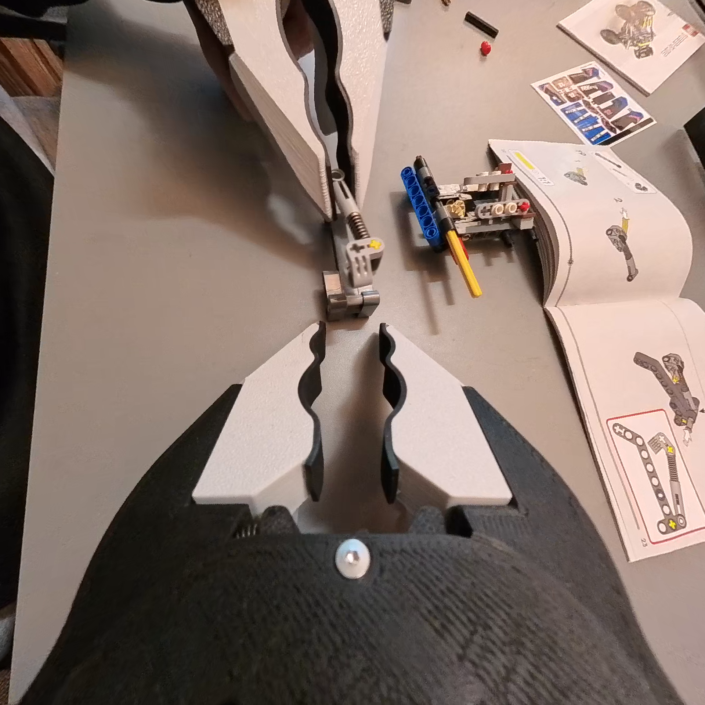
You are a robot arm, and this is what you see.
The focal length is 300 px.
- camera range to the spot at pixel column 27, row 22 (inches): 8.1
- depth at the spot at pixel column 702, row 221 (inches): 8.8
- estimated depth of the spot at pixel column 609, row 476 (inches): 6.1
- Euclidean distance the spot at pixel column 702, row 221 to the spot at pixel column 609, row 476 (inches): 8.7
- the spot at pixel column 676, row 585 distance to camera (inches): 5.7
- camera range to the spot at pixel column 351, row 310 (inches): 5.8
